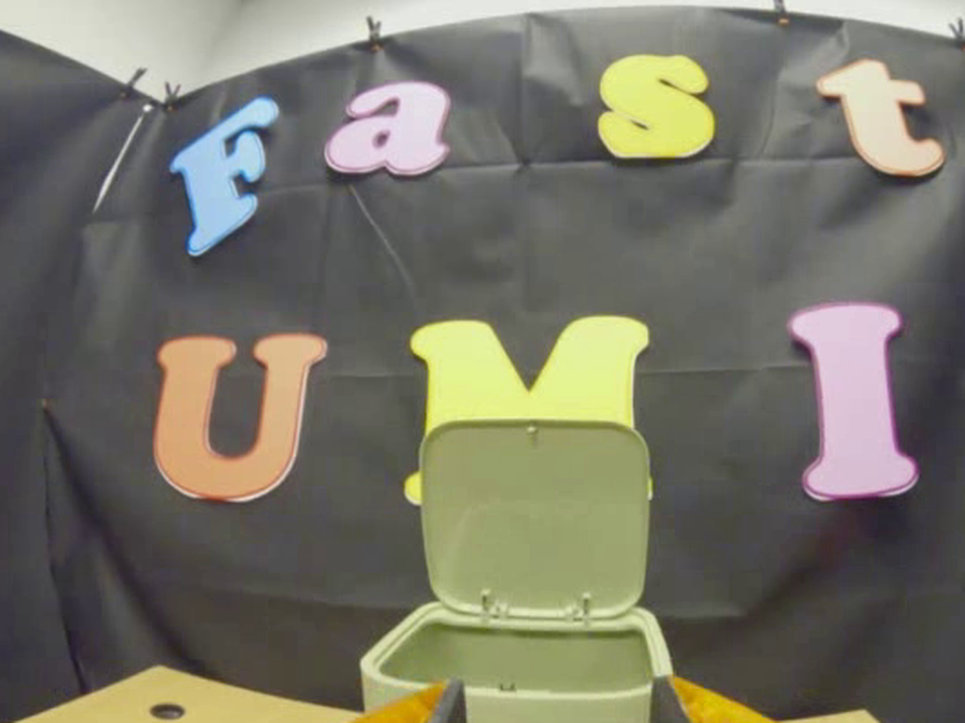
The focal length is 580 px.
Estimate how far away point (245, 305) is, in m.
0.836
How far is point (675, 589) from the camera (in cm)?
75.2
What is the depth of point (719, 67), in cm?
80.5
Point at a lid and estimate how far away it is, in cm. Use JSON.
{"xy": [530, 482], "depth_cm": 49.2}
